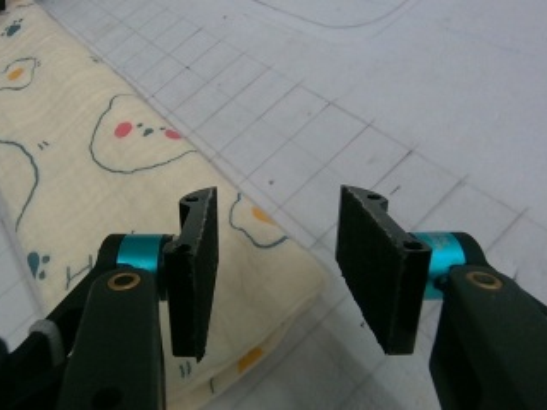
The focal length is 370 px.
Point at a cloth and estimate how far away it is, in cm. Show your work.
Location: (91, 166)
Edge pixels: (27, 263), (163, 119)
Apparent span = sqrt((163 - 27)^2 + (263 - 119)^2) = 198 px
Actual span: about 7.7 cm
Depth = focal length * actual span / apparent span = 370 * 7.7 / 198 = 14.4 cm
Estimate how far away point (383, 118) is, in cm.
14.2
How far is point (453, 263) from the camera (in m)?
0.072
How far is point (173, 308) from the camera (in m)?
0.071
